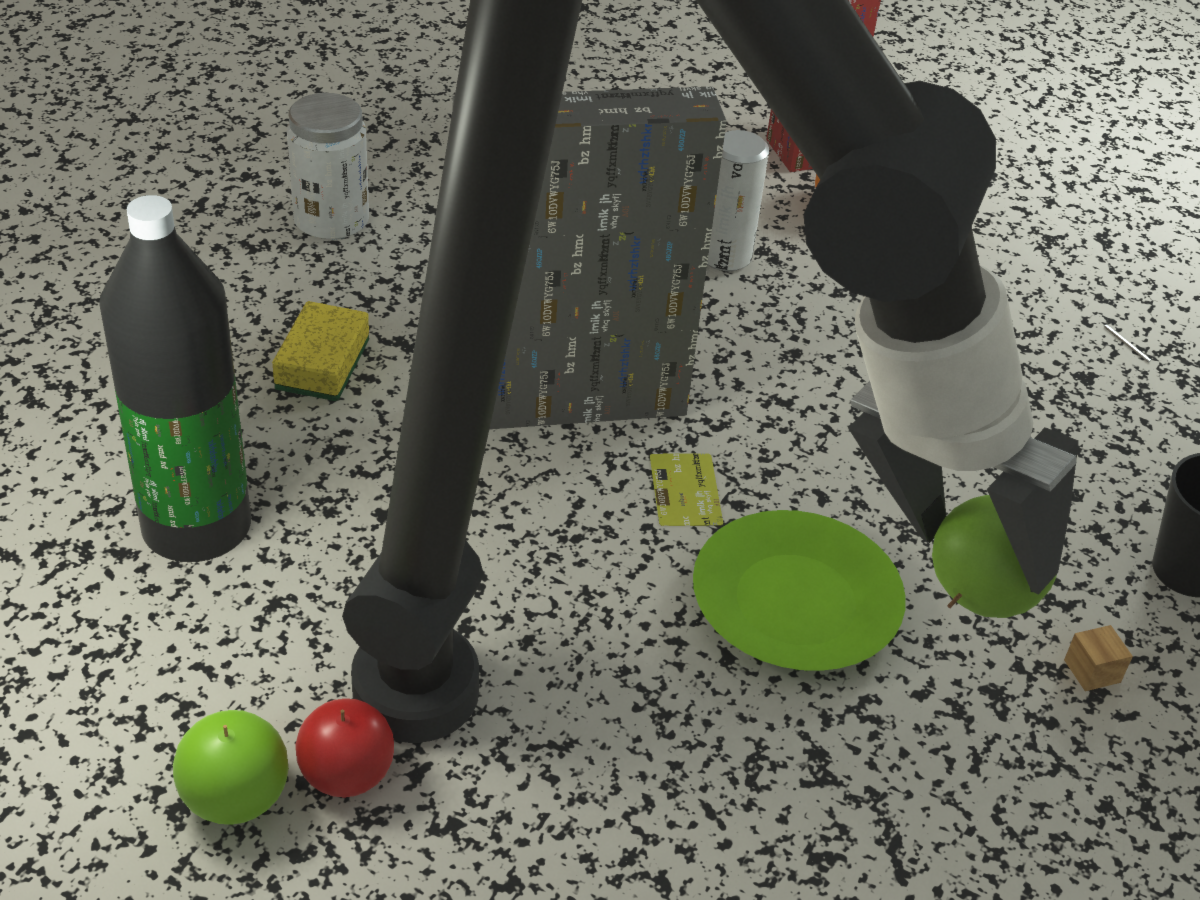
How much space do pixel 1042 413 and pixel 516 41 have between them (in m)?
0.855

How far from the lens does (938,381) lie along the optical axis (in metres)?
0.797

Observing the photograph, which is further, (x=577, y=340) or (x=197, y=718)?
(x=577, y=340)

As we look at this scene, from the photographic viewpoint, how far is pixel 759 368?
60.56 inches

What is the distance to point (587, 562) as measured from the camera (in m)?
1.349

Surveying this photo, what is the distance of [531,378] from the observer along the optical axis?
142.1cm

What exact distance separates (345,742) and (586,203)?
0.458 m

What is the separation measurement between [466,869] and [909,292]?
0.574 metres

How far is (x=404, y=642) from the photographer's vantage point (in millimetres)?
1137

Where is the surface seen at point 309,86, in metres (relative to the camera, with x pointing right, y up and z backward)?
(-0.320, 0.401, -1.836)

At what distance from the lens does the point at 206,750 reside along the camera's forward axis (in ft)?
3.644

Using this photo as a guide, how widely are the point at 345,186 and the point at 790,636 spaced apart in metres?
0.631

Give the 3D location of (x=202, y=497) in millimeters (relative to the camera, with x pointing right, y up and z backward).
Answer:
(-305, -36, -1277)

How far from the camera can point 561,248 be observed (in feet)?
4.365

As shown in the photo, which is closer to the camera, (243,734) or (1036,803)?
(243,734)

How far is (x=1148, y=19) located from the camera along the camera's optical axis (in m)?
2.070
